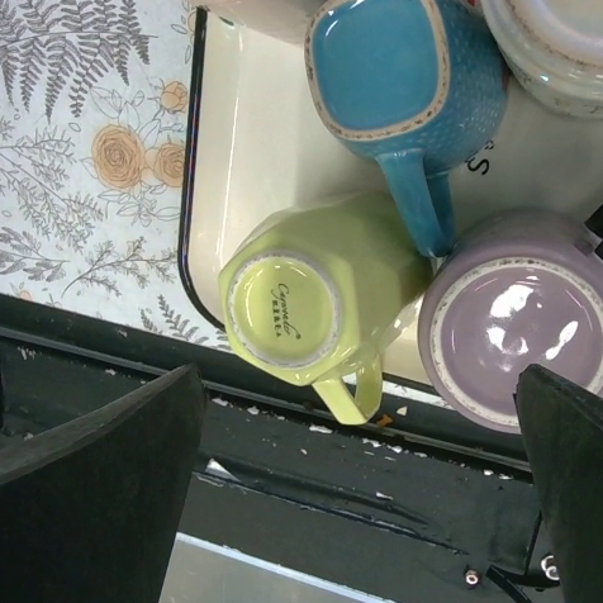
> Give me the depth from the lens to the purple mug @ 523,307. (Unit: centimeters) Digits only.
21.2
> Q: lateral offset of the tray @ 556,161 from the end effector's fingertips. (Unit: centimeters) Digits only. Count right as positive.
9.7
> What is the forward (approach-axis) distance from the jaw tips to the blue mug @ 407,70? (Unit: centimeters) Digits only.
9.8
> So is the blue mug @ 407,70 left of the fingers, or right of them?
right
